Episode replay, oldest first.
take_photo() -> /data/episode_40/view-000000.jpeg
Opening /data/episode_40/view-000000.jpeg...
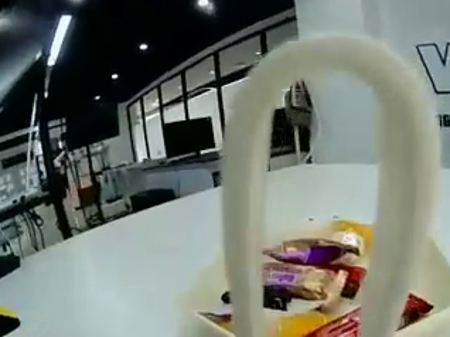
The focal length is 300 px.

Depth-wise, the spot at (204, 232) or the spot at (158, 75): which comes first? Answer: The spot at (204, 232)
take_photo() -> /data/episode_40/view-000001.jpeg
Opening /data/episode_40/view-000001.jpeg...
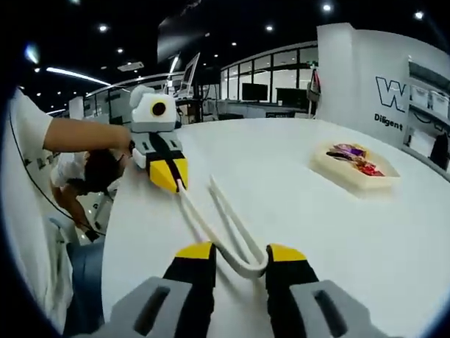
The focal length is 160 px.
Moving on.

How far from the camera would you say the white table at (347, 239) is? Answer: 0.11m
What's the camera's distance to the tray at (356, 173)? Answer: 0.17m
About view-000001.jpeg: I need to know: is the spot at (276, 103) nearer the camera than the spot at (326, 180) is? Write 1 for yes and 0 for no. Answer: 0
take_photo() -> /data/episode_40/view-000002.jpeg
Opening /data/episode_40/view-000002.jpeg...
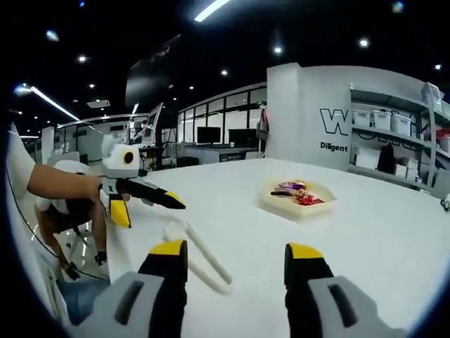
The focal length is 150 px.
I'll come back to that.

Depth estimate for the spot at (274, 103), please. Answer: 2.49m
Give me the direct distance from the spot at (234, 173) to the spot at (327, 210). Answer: 0.44m
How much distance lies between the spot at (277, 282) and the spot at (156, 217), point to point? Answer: 0.25m
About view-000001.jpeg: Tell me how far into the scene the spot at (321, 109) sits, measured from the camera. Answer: 2.09m
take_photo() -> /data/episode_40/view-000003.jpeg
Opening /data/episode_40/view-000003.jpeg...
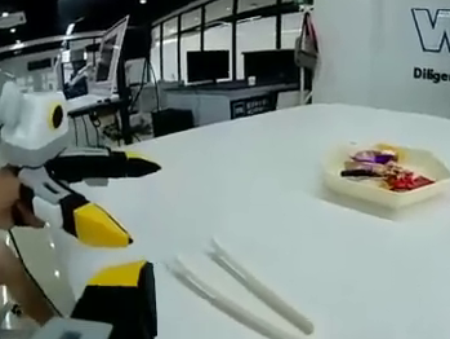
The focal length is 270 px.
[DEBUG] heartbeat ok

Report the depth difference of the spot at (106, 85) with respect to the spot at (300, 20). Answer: -2.34m
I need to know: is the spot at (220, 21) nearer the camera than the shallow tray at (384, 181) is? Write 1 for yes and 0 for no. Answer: 0
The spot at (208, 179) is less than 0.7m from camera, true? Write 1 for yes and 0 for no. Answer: 1
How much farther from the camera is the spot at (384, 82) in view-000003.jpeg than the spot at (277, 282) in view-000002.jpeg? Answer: 2.12m
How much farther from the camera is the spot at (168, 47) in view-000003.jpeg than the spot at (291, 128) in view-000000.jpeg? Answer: 2.92m
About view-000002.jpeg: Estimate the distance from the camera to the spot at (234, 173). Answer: 0.67m
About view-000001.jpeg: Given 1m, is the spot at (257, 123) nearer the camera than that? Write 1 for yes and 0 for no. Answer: 1
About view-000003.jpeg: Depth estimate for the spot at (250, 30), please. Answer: 3.82m
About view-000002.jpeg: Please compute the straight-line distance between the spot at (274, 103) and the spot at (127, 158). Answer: 2.81m
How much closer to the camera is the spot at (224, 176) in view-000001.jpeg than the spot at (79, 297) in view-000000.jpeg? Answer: 0.07m
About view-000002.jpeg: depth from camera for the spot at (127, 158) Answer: 0.22m
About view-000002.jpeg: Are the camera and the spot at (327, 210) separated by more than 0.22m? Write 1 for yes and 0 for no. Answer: 1
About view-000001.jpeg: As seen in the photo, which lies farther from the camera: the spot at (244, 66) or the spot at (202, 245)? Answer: The spot at (244, 66)
